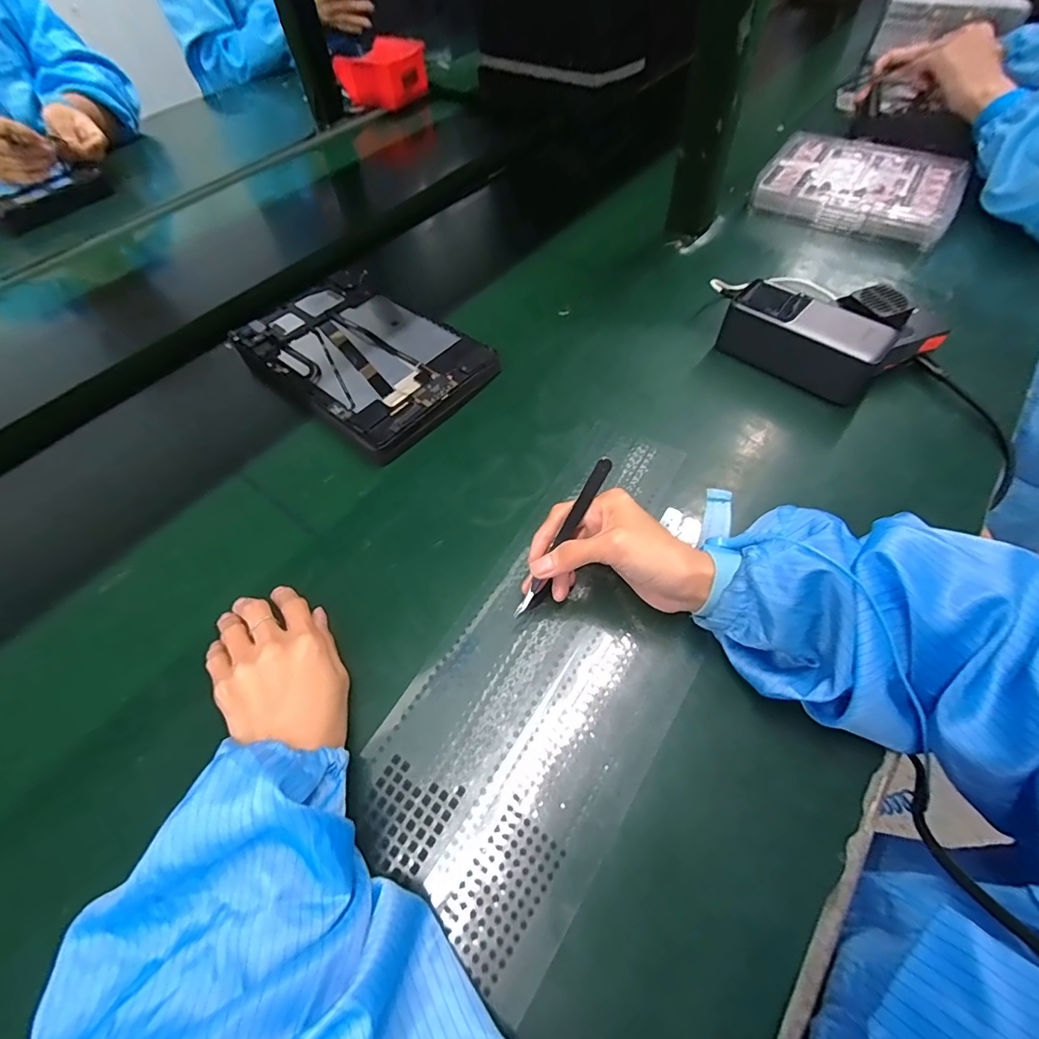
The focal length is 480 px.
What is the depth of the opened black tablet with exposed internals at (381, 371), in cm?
47.1
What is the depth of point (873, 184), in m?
0.582
